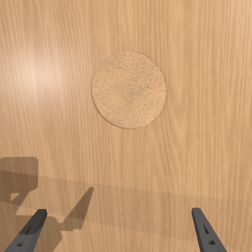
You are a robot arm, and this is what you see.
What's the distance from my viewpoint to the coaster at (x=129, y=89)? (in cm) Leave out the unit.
28.5
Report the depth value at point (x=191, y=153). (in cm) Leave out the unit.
29.0
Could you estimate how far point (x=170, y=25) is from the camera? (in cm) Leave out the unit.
25.5
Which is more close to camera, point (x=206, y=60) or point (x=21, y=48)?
point (x=206, y=60)
